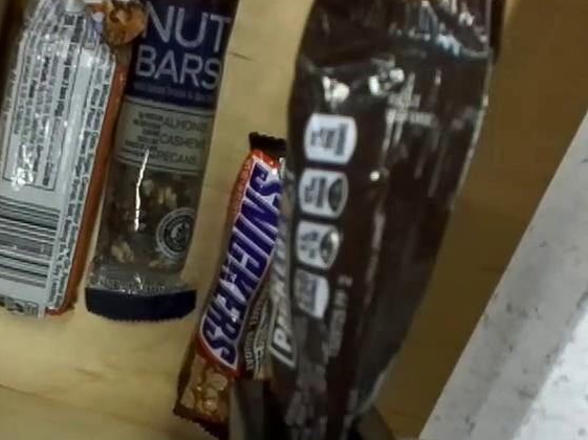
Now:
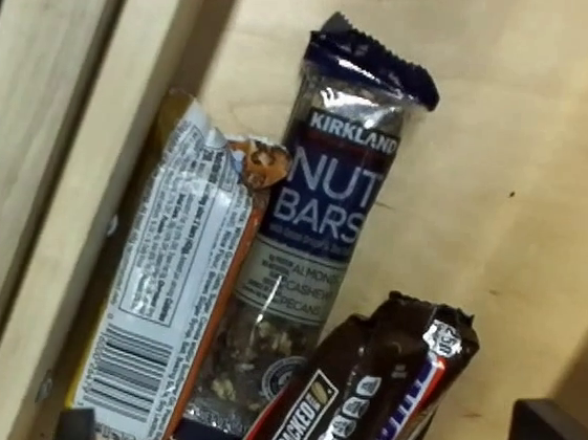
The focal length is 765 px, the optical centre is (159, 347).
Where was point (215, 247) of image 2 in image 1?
[86, 106]
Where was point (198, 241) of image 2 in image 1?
[69, 102]
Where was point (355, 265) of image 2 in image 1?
[223, 118]
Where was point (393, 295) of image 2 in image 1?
[253, 135]
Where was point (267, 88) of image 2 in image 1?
out of view
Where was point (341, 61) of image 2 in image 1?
out of view
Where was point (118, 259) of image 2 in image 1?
out of view
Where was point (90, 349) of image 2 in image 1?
out of view
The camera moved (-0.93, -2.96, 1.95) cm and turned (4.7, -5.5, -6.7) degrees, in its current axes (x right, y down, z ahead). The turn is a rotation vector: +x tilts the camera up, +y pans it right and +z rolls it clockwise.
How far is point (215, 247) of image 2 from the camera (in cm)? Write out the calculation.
Match in image 1: (86, 106)
Lens distortion: small
Without the rotation = (86, 106) rotated by (-4.7, 5.5, 6.7) degrees = (185, 171)
Parallax in y = 171 - 247 = -76 px
Pixels from centre = 171 - 347 = -176 px
Depth = (focal length * move down - pixels from centre * move ahead) / parallax = (765 * (-2.96) - (-176) * 1.95) / (-76) = (-2264.4 - (-343.2)) / (-76) = -1921.2 / (-76) = 25.3 cm
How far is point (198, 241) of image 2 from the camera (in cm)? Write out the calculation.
Match in image 1: (69, 102)
Lens distortion: small
Without the rotation = (69, 102) rotated by (-4.7, 5.5, 6.7) degrees = (169, 166)
Parallax in y = 166 - 241 = -75 px
Pixels from centre = 166 - 347 = -181 px
Depth = (focal length * move down - pixels from centre * move ahead) / parallax = (765 * (-2.96) - (-181) * 1.95) / (-75) = (-2264.4 - (-352.95)) / (-75) = -1911.45 / (-75) = 25.5 cm
